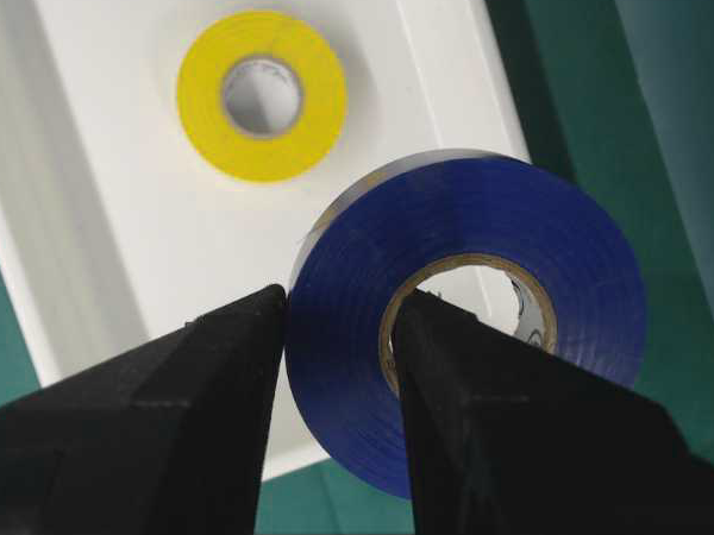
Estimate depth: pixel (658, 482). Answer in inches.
about 3.1 in
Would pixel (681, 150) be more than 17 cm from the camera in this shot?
yes
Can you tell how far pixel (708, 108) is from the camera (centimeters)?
about 39.2 cm
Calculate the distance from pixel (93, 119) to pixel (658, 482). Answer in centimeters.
about 31.8 cm
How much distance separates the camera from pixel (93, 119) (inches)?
about 13.6 in
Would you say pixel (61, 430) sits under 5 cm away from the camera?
no
